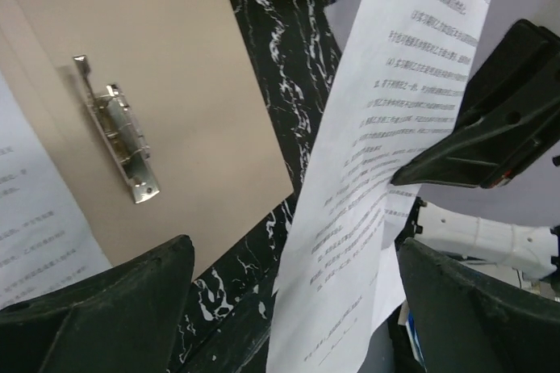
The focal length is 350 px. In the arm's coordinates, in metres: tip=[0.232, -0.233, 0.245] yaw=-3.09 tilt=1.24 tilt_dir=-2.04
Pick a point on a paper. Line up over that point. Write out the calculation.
Paper: pixel (31, 249)
Going straight down, the gripper lands at: (294, 238)
Offset right in the image ≈ -0.022 m
Offset up in the image ≈ -0.013 m
Image right, in the arm's axes = (cos(yaw), sin(yaw)) = (cos(-3.09), sin(-3.09)) = (-0.999, -0.052)
Image up, in the arm's axes = (-sin(yaw), cos(yaw)) = (0.052, -0.999)
Move = offset right × image right + offset up × image up = -0.022 × (-0.999, -0.052) + (-0.013) × (0.052, -0.999) = (0.021, 0.014) m
New position = tip + move = (0.232, -0.233) + (0.021, 0.014) = (0.253, -0.219) m
Length of the move = √(0.021² + 0.014²) = 0.025 m
Lined up to begin with (within 0.02 m)? 0.025 ≥ 0.02, so no
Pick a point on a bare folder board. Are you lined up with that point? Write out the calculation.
Bare folder board: pixel (162, 48)
Going straight down, the gripper lands at: (294, 238)
Offset right in the image ≈ 0.077 m, after correcting for the viewing angle (in raw pixels, the point is left of the landing spot)
Offset up in the image ≈ 0.187 m
Image right, in the arm's axes = (cos(yaw), sin(yaw)) = (cos(-3.09), sin(-3.09)) = (-0.999, -0.052)
Image up, in the arm's axes = (-sin(yaw), cos(yaw)) = (0.052, -0.999)
Move = offset right × image right + offset up × image up = 0.077 × (-0.999, -0.052) + 0.187 × (0.052, -0.999) = (-0.067, -0.191) m
New position = tip + move = (0.232, -0.233) + (-0.067, -0.191) = (0.165, -0.424) m
Length of the move = √((-0.067)² + (-0.191)²) = 0.202 m
Lined up (within 0.02 m)? 0.202 ≥ 0.02, so no
